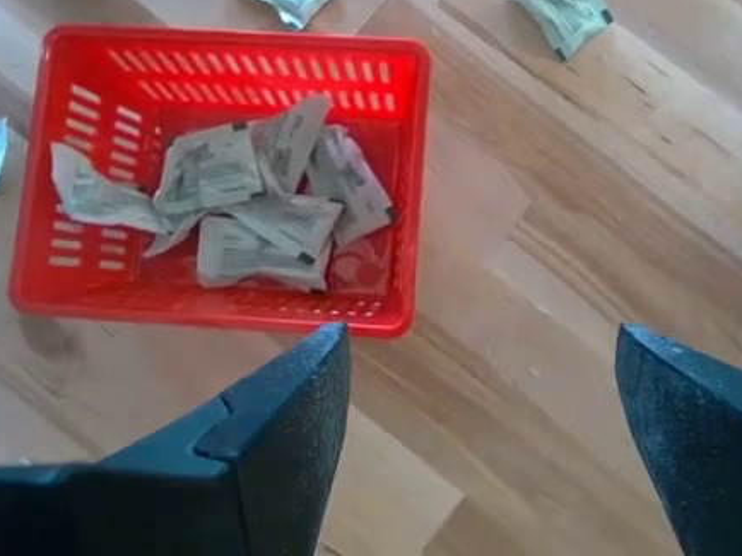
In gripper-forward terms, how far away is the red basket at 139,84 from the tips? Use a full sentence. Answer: The approach depth from the fingertips to the red basket at 139,84 is about 0.164 meters.
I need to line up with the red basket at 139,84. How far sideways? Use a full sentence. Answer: The lateral move that lines the hand up with the red basket at 139,84 is 0.146 meters left.
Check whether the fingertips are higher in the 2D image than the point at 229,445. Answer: Yes.
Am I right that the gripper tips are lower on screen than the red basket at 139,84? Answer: Yes.
